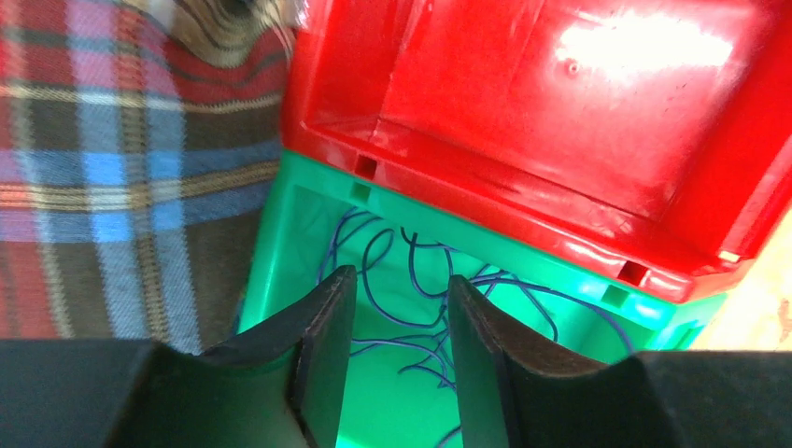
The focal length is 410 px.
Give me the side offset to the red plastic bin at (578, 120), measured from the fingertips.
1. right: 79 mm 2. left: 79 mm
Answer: 1
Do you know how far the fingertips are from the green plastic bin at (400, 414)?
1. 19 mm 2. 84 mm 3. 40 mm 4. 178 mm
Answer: 2
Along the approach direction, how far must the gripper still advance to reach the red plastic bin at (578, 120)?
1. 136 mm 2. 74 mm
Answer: 2
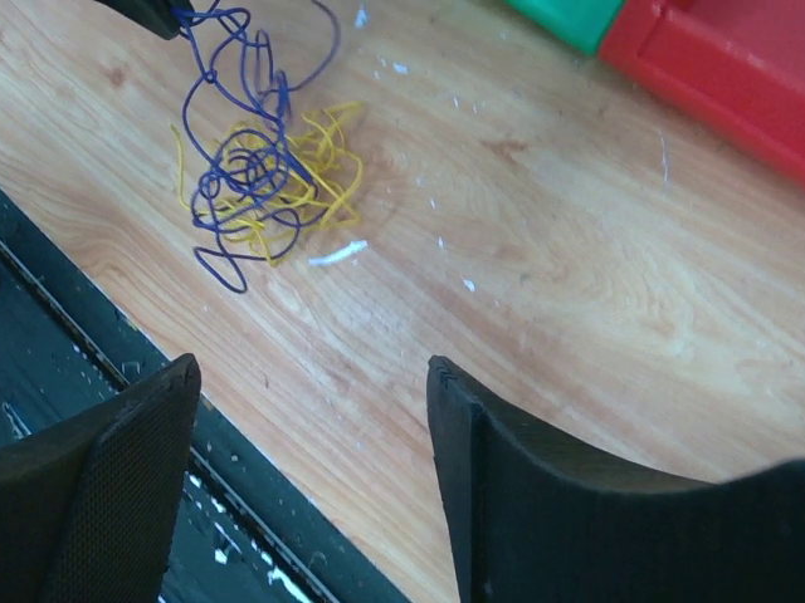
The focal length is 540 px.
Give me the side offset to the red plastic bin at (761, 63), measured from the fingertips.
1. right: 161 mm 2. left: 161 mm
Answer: 1
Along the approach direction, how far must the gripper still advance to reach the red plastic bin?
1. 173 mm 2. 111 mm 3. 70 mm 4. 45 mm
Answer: 2
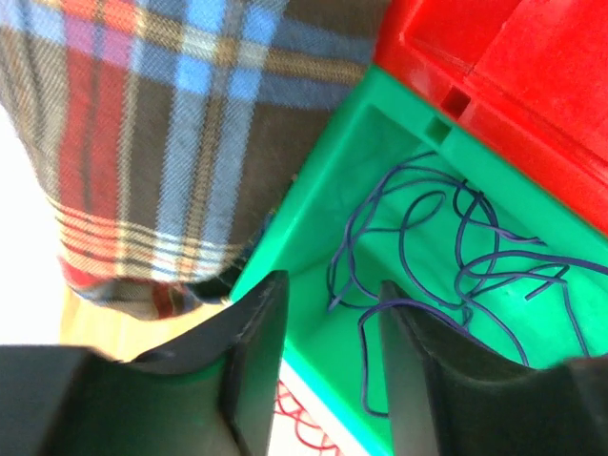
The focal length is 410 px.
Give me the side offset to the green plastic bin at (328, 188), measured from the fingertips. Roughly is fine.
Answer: Left: 2 mm.
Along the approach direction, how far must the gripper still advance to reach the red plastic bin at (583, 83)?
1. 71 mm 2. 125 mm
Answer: 1
